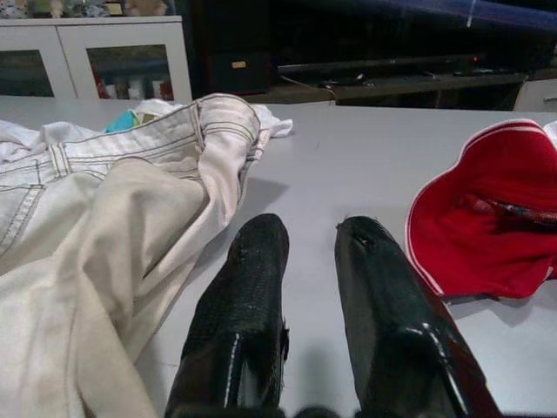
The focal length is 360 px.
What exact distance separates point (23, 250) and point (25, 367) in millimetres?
94

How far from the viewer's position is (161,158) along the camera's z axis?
364 mm

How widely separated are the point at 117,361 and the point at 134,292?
0.054 metres

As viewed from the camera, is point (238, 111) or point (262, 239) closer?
point (262, 239)

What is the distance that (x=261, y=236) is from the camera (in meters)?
0.084

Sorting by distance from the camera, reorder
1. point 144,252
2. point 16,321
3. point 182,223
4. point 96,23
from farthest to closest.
1. point 96,23
2. point 182,223
3. point 144,252
4. point 16,321

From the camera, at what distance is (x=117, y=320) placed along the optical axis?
188mm

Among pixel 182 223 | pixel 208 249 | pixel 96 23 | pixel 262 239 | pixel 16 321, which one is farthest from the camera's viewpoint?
pixel 96 23

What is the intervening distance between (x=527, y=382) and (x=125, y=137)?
392mm

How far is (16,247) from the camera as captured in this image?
227 mm

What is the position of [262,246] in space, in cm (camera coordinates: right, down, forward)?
(-0.4, 0.8, 7.8)

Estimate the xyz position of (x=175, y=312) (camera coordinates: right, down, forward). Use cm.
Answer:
(-7.1, 6.7, 23.5)

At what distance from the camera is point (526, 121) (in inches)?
9.85

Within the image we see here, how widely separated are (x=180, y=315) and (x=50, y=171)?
0.206 m

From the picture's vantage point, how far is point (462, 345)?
0.199 feet

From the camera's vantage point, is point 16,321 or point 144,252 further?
point 144,252

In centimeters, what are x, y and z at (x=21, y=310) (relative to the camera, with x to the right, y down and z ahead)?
(-13.6, 5.2, 18.5)

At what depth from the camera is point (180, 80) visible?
1.221 metres

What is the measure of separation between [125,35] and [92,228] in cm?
113.6

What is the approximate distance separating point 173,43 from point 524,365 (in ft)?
4.126

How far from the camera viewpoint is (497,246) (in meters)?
0.265

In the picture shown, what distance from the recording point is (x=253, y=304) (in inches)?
2.46

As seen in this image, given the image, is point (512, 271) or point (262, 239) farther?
point (512, 271)
